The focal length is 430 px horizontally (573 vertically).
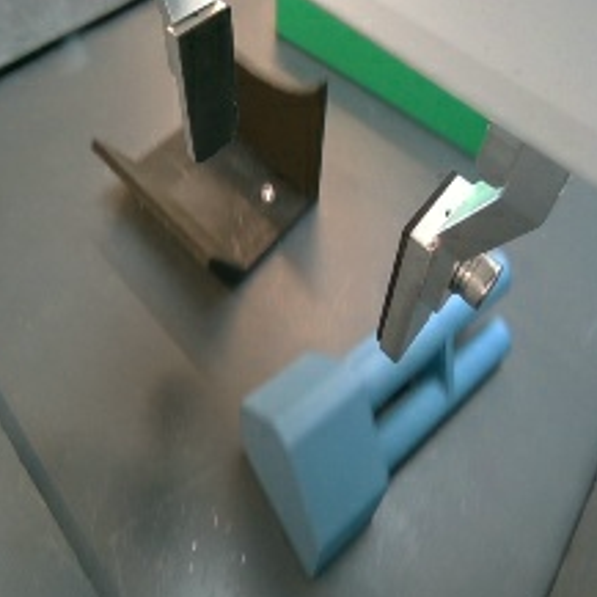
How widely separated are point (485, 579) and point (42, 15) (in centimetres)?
48.5

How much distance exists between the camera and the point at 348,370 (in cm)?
18.6

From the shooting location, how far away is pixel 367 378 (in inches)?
7.57

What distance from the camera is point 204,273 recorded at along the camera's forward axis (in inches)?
11.16

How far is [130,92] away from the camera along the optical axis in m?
0.375

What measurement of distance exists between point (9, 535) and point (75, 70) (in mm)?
327

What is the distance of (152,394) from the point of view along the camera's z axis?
0.241 meters

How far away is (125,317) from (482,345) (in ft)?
0.697

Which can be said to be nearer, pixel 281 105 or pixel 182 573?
pixel 182 573

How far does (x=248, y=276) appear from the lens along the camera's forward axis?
0.930ft

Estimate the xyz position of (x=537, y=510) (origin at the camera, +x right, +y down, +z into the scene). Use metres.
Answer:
(0.121, 0.081, 0.222)

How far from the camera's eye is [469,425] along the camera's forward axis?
0.795 feet

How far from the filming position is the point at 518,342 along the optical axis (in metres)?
0.270

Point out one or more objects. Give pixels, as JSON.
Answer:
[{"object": "fixture", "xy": [215, 158]}]

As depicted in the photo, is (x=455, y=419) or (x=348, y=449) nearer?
(x=348, y=449)

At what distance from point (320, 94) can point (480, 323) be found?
0.146 m

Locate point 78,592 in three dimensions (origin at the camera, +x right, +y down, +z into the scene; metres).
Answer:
(-0.095, 0.096, 0.178)

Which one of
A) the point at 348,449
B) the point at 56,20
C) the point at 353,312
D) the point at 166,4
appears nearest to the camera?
the point at 166,4
